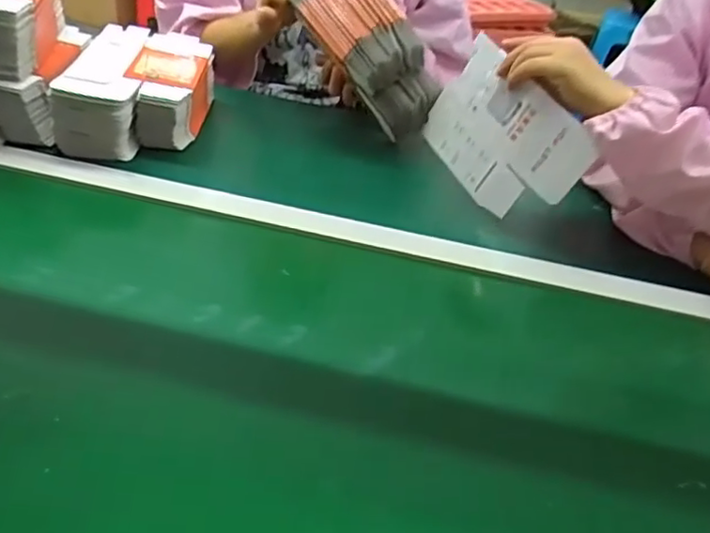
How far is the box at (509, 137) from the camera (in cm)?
73.3
